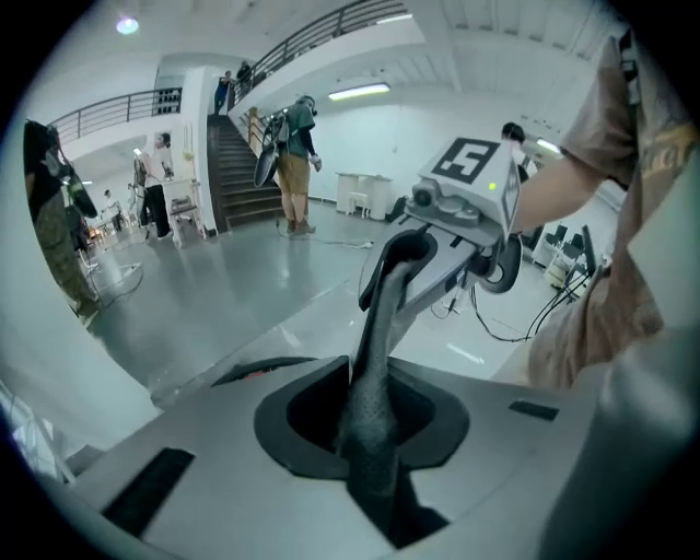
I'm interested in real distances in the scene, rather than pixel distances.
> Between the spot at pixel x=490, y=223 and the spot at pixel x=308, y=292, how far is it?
About 101.4 centimetres, straight-line.
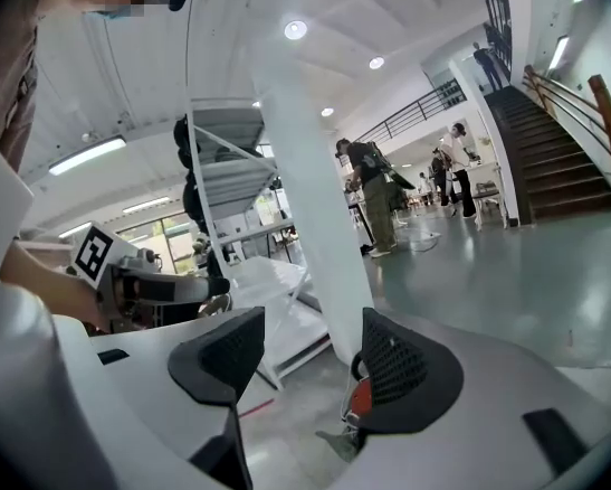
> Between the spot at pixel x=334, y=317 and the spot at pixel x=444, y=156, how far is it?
About 291.8 centimetres, straight-line.
